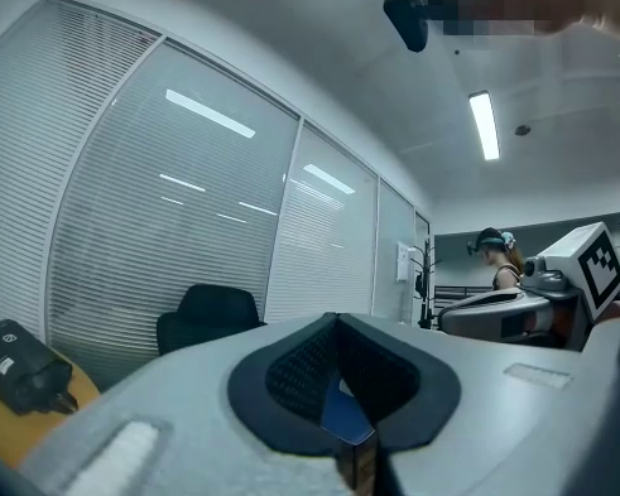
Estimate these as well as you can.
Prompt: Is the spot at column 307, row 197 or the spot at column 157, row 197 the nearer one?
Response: spot at column 157, row 197

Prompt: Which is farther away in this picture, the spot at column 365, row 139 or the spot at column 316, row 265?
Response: spot at column 365, row 139

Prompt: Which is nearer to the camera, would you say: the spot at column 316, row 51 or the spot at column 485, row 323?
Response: spot at column 485, row 323

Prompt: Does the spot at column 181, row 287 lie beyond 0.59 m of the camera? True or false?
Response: true

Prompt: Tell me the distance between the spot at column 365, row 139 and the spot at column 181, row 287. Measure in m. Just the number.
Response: 1.96

